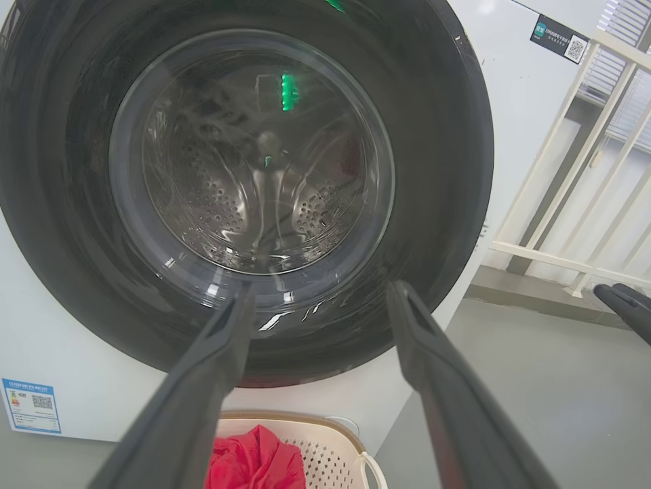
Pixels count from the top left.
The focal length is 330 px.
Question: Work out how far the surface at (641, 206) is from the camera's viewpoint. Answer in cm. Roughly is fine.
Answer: 142

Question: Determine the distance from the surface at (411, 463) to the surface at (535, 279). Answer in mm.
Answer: 1351

